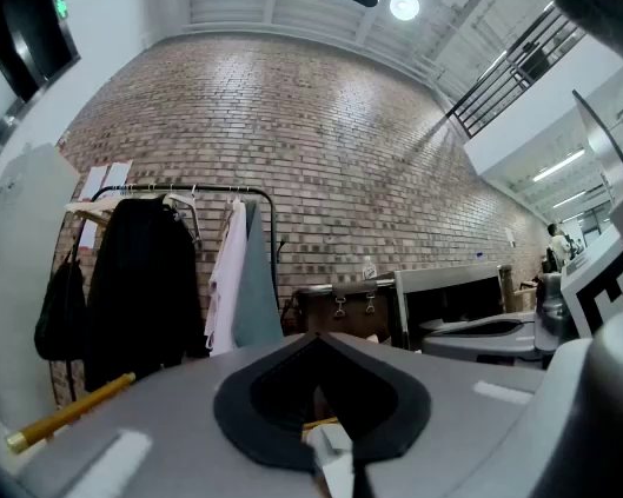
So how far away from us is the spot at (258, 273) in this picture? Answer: 48.4 cm
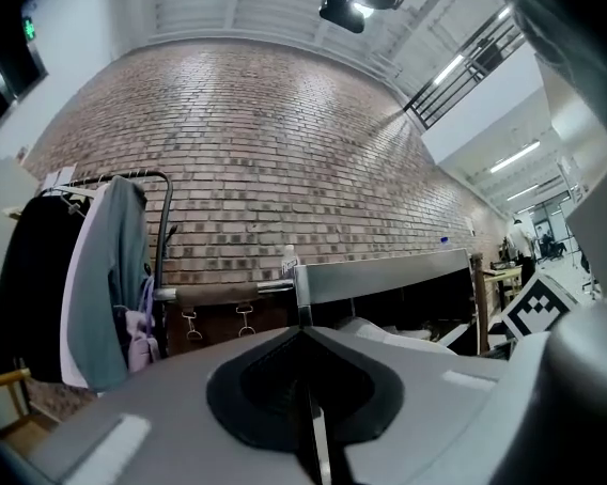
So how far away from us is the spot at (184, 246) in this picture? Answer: 65.2 cm
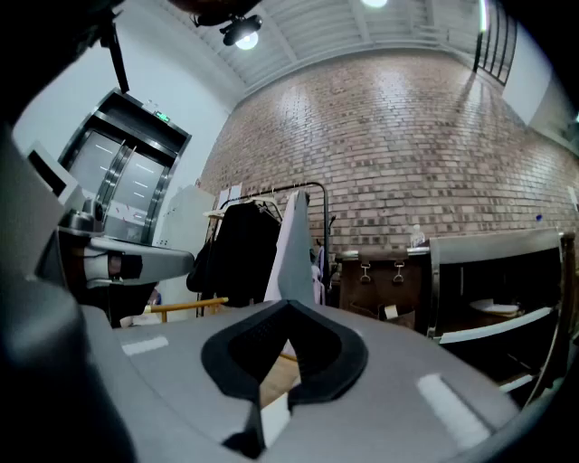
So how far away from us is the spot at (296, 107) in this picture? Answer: 163.2 cm
